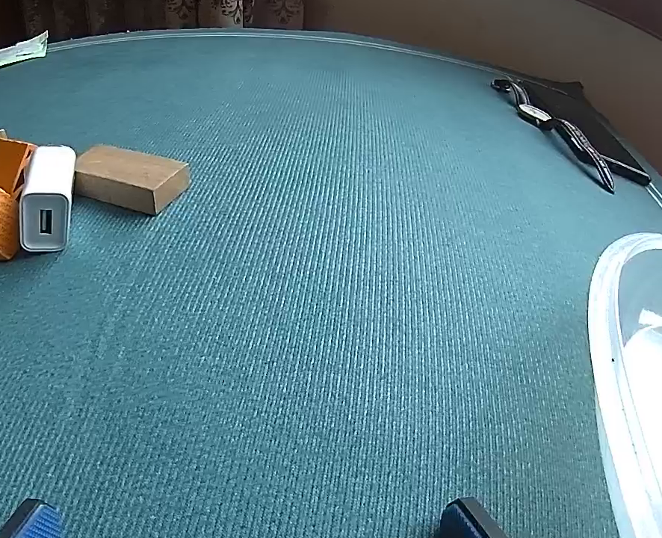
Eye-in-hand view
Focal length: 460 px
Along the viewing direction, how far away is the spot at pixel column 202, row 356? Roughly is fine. 14 cm
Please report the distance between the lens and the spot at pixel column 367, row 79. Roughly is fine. 36 cm
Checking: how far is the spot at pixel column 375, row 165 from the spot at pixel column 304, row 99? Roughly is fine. 10 cm
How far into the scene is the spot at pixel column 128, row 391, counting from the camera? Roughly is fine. 12 cm
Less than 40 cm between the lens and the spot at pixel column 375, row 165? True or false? true
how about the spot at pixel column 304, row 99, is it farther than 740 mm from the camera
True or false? false
